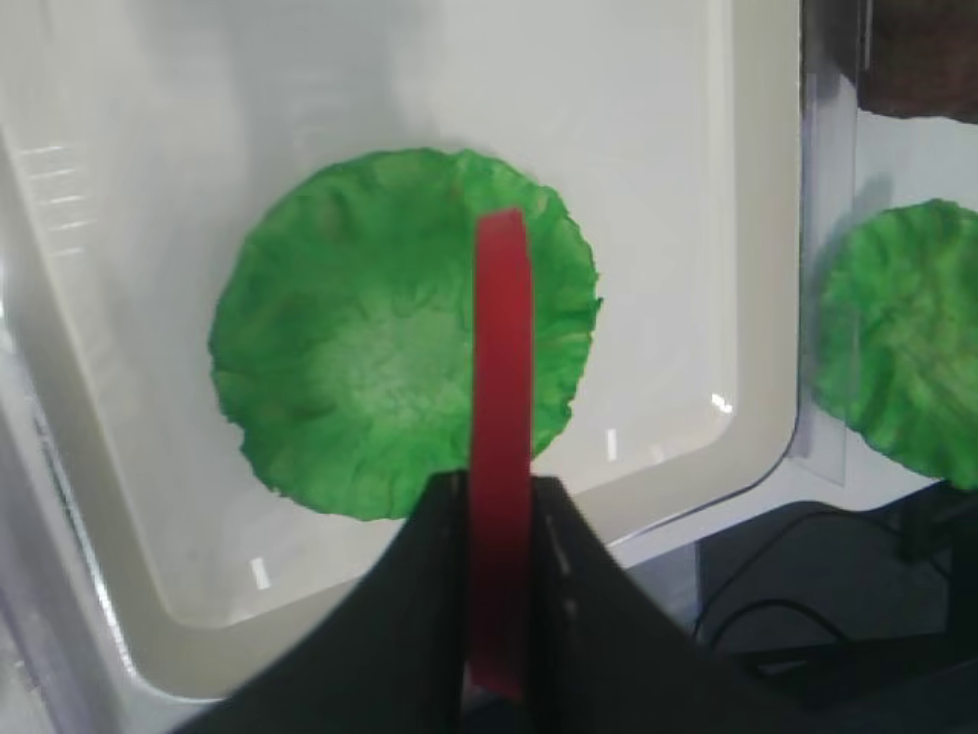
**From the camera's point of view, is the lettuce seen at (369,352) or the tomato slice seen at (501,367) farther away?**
The lettuce

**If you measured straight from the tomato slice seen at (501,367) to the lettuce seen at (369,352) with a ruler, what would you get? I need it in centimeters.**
13.3 cm

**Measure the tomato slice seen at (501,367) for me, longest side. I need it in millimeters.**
67 mm

